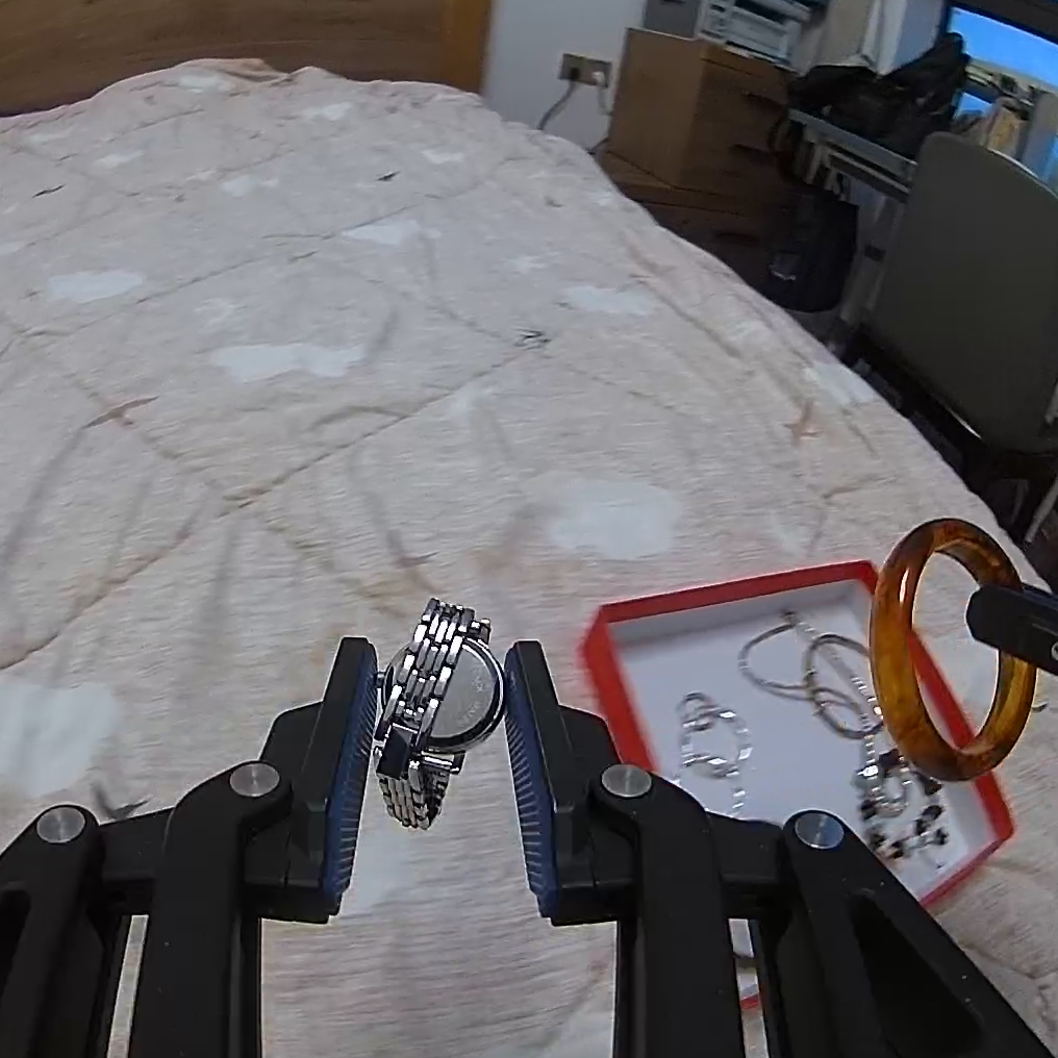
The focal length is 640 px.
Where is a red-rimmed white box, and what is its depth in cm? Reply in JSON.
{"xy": [647, 651], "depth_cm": 32.8}
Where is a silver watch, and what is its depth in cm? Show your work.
Position in the image: (445, 684)
Opposite edges: (381, 681), (477, 742)
Span in the image = sqrt((477 - 381)**2 + (742 - 681)**2) = 114 px
Actual span ~ 2.0 cm
Depth = focal length * actual span / span in the image = 640 * 2.0 / 114 = 11.2 cm
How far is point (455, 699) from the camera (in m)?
0.11
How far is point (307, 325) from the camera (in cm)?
54.1
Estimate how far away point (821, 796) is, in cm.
26.5
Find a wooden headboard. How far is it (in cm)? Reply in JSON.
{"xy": [363, 7], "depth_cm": 126.7}
